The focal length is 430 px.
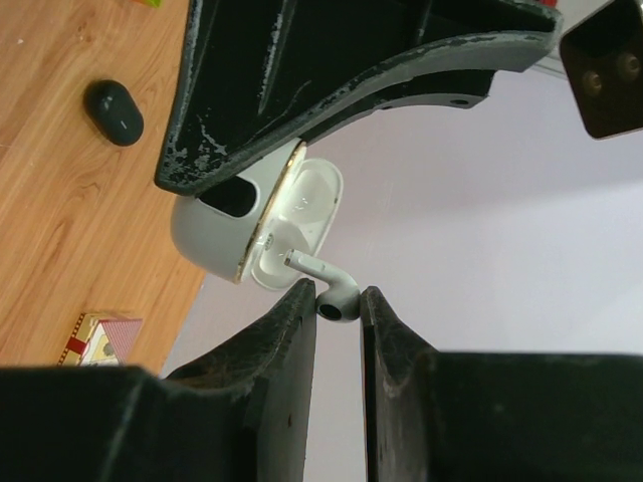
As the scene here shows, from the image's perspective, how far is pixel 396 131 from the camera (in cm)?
78.0

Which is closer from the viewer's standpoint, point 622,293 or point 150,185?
point 150,185

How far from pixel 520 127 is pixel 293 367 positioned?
0.80 m

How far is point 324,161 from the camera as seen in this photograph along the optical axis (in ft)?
0.53

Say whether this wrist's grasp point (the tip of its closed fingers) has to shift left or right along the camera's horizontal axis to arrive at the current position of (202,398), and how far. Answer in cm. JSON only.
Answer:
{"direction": "left", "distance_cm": 1.8}

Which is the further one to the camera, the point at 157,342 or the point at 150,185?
the point at 157,342

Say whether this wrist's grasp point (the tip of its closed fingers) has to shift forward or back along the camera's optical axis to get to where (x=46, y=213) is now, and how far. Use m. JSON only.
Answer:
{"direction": "forward", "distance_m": 0.231}

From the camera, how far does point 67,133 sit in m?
0.37

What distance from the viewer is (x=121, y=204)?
0.47 m

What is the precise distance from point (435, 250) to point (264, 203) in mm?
621

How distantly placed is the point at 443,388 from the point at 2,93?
374 millimetres

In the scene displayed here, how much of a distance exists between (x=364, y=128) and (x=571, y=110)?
0.38 m

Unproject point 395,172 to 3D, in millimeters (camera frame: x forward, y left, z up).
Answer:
(760, -132, 123)

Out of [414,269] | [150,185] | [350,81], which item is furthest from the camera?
[414,269]

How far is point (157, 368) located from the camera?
2.275 ft

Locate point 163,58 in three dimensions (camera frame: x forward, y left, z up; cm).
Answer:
(44.4, 15.9, 18.4)

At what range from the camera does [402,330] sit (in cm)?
9.8

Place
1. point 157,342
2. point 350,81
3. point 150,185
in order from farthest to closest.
point 157,342, point 150,185, point 350,81

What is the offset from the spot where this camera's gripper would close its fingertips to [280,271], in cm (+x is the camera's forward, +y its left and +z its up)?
(0.7, 2.0, 0.6)

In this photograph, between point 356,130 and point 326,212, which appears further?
point 356,130

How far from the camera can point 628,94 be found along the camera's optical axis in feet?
0.45

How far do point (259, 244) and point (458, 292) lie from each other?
0.61 metres

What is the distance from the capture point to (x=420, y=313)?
0.70 meters

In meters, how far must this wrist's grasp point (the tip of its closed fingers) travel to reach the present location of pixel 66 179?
0.33

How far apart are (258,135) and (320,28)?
0.04m

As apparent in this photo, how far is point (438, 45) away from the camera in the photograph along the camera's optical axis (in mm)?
115

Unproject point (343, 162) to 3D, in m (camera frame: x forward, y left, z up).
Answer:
(0.773, -0.040, 0.142)
